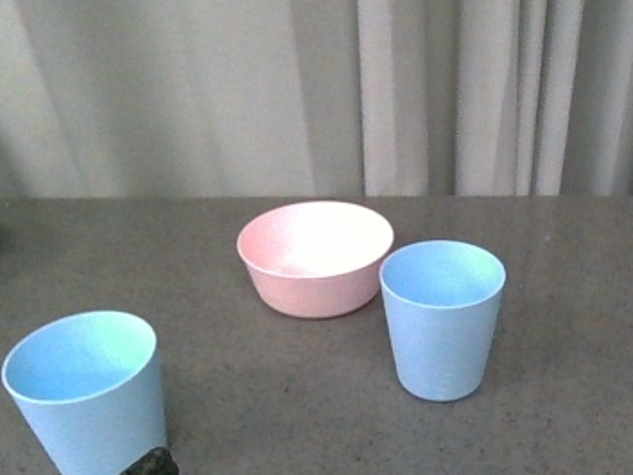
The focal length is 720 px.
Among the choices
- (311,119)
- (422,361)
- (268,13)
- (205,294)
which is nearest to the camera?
(422,361)

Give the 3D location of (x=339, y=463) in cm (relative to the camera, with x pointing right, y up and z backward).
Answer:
(1.4, -13.2, -40.9)

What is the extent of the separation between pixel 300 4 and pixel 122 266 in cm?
27.2

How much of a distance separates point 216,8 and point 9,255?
285mm

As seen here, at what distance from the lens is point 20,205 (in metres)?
0.772

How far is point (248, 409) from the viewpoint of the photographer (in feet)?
1.507

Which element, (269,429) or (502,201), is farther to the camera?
(502,201)

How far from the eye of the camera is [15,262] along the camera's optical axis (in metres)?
0.660

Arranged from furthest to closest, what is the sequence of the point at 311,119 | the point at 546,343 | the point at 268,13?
the point at 311,119, the point at 268,13, the point at 546,343

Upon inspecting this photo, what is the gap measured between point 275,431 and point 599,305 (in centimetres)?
27.0

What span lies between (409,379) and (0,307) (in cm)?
34.0

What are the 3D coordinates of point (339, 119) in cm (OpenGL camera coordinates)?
(2.4, 11.2, -70.1)

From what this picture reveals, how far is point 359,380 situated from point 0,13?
18.43 inches

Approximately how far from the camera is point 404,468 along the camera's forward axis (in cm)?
40.0

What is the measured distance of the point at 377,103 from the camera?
0.674 metres

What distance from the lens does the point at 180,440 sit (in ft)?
1.440

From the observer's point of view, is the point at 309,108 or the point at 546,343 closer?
the point at 546,343

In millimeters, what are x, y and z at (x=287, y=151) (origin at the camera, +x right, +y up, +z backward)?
(-26, 83, -724)

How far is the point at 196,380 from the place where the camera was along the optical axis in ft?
1.603

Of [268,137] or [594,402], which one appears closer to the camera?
[594,402]

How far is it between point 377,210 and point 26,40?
35.0 cm

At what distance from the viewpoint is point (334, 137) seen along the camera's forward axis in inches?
27.99

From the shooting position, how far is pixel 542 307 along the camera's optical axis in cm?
53.4
